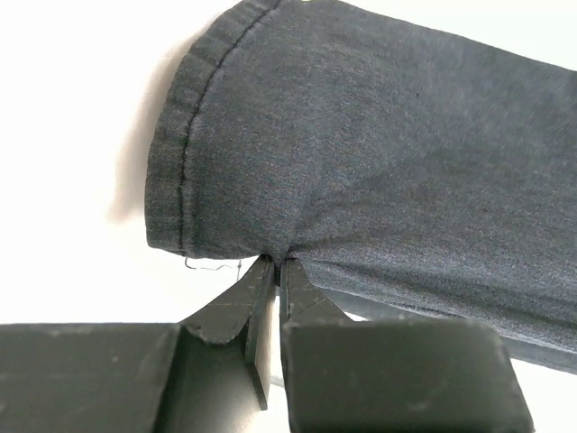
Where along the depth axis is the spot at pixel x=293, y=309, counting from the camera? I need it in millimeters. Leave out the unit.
86
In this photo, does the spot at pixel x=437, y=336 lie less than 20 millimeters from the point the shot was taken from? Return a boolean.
false
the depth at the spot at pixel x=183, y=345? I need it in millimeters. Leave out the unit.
40
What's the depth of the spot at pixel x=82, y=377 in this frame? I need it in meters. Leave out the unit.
0.031
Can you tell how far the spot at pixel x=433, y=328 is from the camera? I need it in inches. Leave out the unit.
1.3
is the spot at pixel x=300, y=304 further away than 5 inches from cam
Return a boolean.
false
